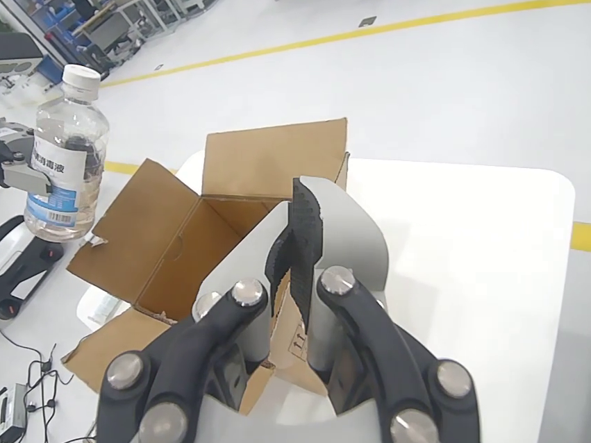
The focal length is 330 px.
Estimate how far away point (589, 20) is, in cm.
153.6
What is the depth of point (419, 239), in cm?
55.8
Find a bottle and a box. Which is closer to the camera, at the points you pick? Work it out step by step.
Bottle: at (69, 128), depth ≈ 30.0 cm
Box: at (162, 235), depth ≈ 59.7 cm
Depths: 30.0 < 59.7
Closer to the camera: bottle
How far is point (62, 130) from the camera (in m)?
0.30
